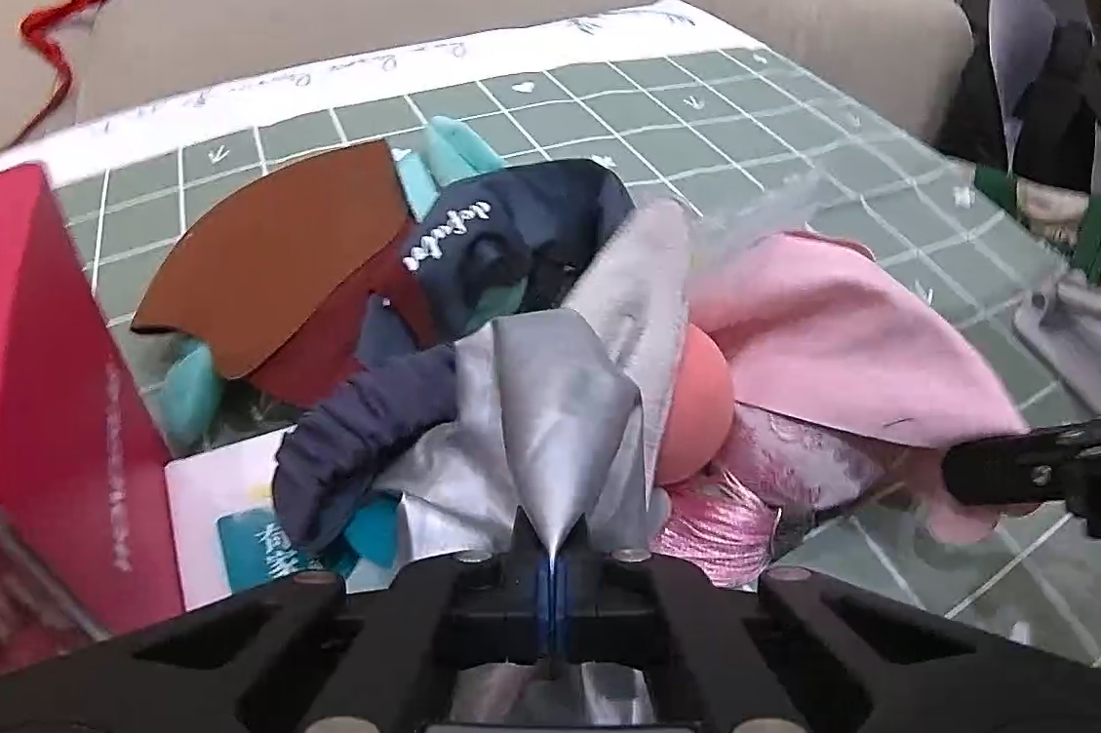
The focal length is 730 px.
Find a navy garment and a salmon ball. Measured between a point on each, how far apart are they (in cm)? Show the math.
Navy garment: at (536, 246), depth ≈ 24.9 cm
Salmon ball: at (697, 404), depth ≈ 19.8 cm
Gap across the image ≈ 6.8 cm
Depth gap = 24.9 − 19.8 = 5.1 cm
Straight-line distance = √(gap across the image² + depth gap²) = √(6.8² + 5.1²) = 8.5 cm
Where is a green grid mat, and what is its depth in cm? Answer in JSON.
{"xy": [750, 130], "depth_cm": 40.1}
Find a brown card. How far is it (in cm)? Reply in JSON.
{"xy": [301, 256], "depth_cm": 24.1}
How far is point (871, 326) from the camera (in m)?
0.200
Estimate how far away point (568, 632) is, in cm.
9.5
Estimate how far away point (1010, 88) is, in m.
0.721
